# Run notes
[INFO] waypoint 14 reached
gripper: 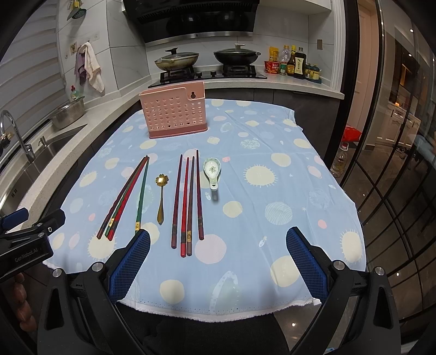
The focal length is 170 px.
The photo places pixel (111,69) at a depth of 68 centimetres.
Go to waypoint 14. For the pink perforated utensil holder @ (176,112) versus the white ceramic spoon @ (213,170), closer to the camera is the white ceramic spoon.
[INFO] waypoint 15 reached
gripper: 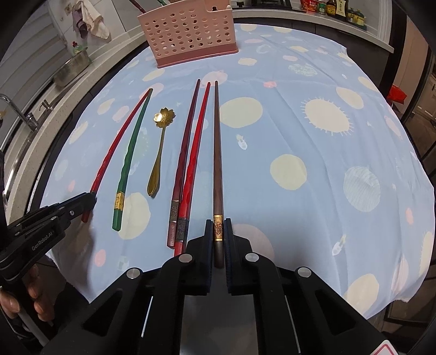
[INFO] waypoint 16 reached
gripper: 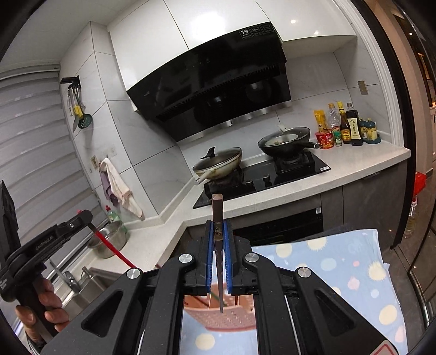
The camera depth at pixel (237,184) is 97 centimetres.
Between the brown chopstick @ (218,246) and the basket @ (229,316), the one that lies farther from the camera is the basket.
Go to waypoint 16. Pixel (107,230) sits 85 centimetres from the camera.
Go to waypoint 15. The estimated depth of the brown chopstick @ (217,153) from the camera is 16 centimetres.
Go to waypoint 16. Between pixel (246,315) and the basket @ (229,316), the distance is 3 centimetres.
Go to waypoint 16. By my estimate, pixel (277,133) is 91 centimetres from the camera.
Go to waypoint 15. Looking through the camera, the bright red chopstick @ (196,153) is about 16 centimetres away.
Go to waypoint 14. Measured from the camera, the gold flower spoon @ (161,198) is 31 centimetres away.
